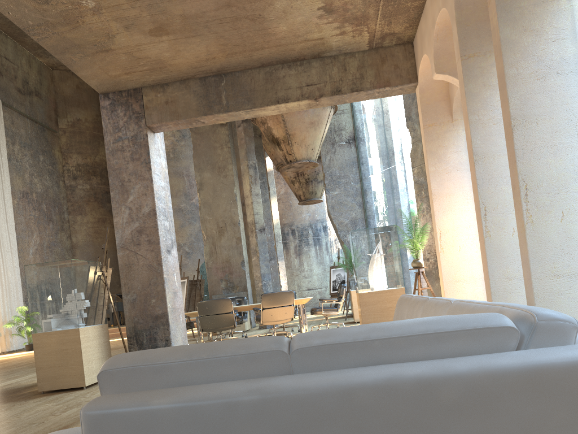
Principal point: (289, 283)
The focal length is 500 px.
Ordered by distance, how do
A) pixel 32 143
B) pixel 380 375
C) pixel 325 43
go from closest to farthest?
1. pixel 380 375
2. pixel 325 43
3. pixel 32 143

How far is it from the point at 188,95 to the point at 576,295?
17.5 feet

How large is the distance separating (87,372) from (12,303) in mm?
12635

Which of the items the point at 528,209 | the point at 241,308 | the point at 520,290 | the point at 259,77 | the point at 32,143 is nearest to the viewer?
the point at 528,209

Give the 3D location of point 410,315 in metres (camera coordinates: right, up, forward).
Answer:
(0.71, -0.18, 2.91)

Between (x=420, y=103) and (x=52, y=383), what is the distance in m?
5.75

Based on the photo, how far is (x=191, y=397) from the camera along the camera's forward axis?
1.18m

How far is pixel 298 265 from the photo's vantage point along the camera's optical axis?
19983 millimetres

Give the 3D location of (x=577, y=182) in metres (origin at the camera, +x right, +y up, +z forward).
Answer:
(2.03, 0.72, 3.49)

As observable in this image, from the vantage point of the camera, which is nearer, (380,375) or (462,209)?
(380,375)

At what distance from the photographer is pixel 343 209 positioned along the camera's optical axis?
42.3 ft

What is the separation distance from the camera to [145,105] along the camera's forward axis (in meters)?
6.73

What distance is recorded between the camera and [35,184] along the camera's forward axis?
62.3 feet

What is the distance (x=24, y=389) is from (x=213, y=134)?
9.23m

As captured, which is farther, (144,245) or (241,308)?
(241,308)

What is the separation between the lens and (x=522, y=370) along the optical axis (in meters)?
1.10

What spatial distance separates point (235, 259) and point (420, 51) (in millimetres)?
8501

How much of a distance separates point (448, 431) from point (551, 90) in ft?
10.8

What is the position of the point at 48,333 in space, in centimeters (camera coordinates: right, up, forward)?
(-285, -59, 588)

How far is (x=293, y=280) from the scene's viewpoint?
20.0m

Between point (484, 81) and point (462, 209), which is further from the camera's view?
point (462, 209)

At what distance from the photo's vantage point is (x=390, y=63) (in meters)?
6.43

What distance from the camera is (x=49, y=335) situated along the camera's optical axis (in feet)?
19.3
